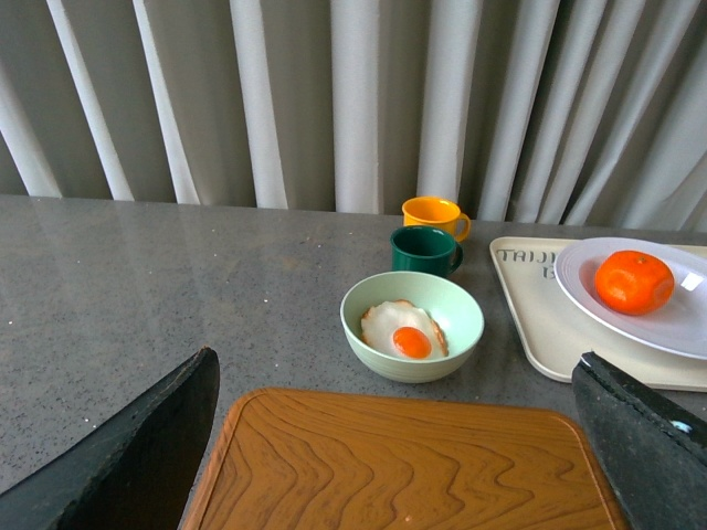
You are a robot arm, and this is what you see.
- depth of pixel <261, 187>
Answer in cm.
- approx. 70.6 cm
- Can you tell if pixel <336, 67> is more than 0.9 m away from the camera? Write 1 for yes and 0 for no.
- 0
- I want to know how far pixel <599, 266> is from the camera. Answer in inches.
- approx. 21.5 in
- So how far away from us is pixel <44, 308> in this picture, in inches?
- approx. 19.5 in
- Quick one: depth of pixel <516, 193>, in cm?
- approx. 68.1 cm
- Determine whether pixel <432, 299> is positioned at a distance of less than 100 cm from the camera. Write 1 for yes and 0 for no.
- 1
